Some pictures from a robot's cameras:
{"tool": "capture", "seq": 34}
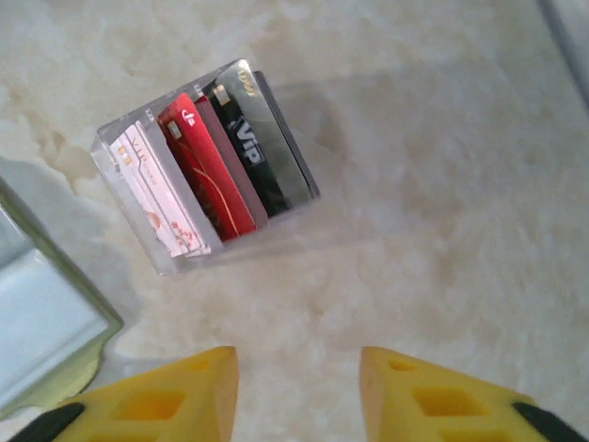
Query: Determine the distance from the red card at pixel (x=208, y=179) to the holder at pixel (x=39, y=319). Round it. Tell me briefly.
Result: ~6 inches
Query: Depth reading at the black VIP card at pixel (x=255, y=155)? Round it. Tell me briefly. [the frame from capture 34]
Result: Approximately 9 inches.
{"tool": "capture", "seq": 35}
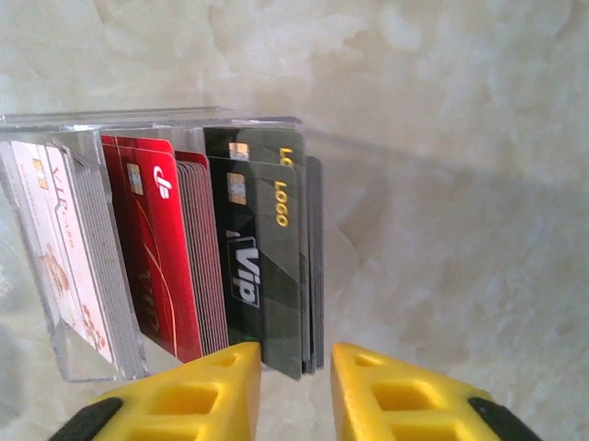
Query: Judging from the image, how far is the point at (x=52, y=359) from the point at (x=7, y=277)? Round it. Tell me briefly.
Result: 2 inches or so.
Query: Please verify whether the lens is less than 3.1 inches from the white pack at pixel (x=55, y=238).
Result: No
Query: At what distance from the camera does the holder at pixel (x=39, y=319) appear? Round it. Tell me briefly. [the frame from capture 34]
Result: Roughly 10 inches.
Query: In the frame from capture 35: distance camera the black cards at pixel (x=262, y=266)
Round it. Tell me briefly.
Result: The camera is 5 inches from the black cards at pixel (x=262, y=266).
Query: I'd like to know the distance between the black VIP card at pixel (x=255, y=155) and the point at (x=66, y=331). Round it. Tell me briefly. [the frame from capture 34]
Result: I get 7 inches.
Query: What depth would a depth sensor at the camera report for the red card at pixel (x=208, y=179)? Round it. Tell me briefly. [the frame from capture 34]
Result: Around 9 inches.
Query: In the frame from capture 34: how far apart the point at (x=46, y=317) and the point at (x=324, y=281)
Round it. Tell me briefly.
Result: Somewhere around 8 inches.
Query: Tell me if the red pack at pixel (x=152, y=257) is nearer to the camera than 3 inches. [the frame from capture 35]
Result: No
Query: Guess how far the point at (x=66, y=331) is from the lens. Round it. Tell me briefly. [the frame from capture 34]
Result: It's 10 inches away.
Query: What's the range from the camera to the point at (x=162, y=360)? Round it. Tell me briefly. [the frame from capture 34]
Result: 11 inches.
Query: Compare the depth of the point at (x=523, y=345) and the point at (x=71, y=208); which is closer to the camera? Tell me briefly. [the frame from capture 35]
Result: The point at (x=71, y=208) is closest.
